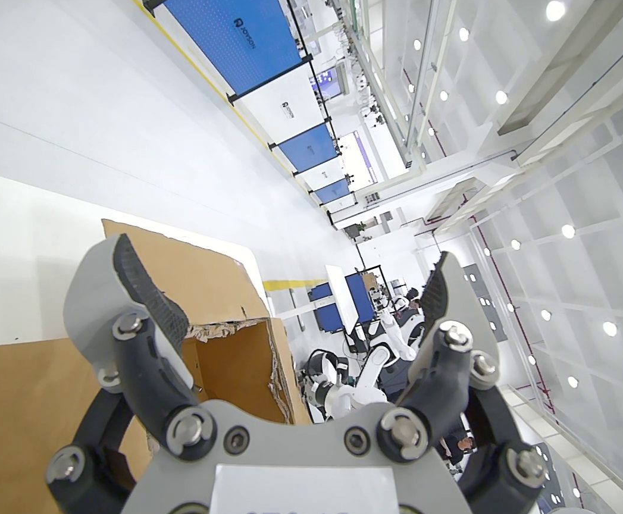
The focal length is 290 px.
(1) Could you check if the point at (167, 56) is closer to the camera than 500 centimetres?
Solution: Yes.
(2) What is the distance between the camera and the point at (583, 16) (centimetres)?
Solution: Approx. 269.8 centimetres.
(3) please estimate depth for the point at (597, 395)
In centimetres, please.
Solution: Approx. 551.8 centimetres.
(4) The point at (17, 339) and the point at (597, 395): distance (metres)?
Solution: Approx. 8.400 metres.
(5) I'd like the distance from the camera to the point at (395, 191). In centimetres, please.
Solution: Approx. 667.0 centimetres.
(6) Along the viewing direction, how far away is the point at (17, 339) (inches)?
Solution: Approx. 10.6 inches.
